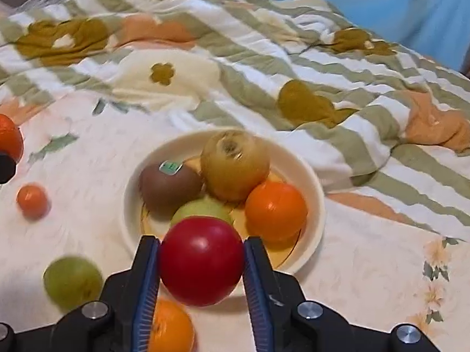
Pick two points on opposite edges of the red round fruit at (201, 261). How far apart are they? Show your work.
True span ≈ 3.3 cm
Edge pixels: (201, 216), (201, 307)
Span in the image = 307 − 216 = 91 px
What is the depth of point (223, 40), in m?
0.94
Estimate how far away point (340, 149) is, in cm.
57.2
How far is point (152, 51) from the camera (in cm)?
86.9
